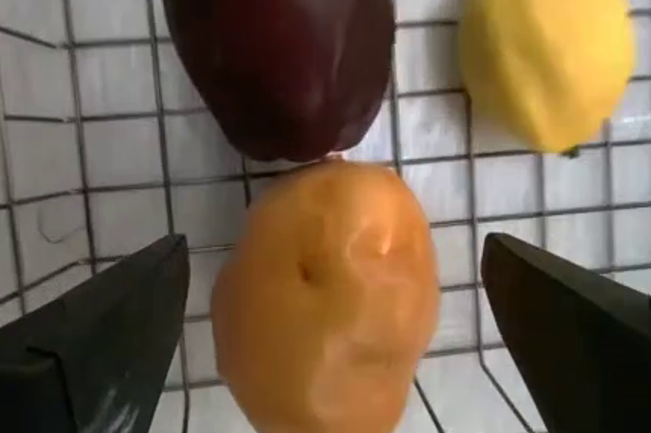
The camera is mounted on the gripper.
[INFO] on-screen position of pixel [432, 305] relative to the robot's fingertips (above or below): Below
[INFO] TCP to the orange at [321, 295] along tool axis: 0.9 centimeters
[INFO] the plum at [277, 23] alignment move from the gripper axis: Left 1.4 centimeters / up 4.8 centimeters
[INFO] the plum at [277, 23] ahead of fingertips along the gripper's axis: 2.3 centimeters
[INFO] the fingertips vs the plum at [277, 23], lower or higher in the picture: Lower
